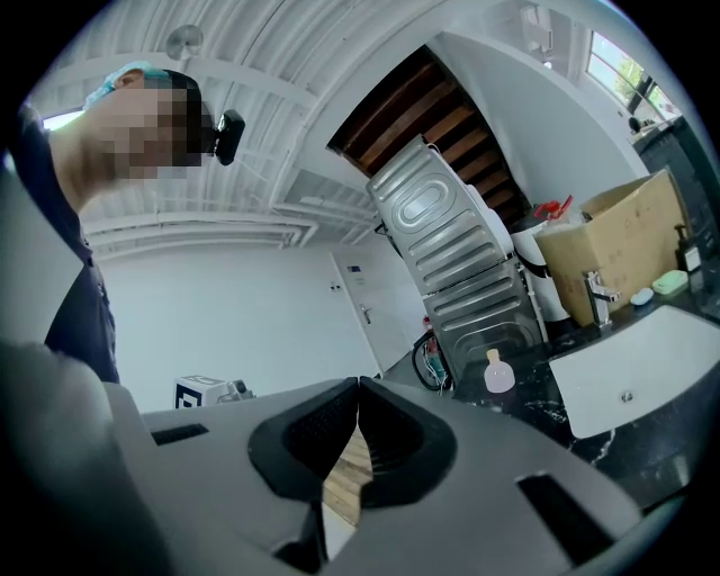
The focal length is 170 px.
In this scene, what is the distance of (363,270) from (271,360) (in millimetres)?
2079

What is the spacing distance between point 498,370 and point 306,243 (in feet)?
8.497

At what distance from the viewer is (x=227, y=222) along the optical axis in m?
1.449

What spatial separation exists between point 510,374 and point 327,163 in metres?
1.921

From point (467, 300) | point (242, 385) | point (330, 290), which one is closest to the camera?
point (242, 385)

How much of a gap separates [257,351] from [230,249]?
1.220 metres

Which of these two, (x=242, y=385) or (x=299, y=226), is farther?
(x=299, y=226)

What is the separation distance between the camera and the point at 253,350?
58.78 inches

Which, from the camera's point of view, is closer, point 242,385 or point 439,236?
point 242,385

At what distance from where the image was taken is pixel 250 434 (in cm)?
4.4

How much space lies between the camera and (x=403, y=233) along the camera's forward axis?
3.064ft

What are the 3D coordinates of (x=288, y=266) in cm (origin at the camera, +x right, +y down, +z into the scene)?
(-95.1, -33.0, 212.7)

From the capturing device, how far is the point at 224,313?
1.437 meters

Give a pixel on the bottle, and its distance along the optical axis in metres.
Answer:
(497, 375), 0.340 metres

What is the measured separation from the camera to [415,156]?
0.793 meters

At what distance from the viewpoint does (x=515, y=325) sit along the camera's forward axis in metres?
0.618

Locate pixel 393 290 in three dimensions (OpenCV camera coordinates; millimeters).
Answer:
(647, -6, 3366)

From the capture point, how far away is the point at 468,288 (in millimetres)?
752
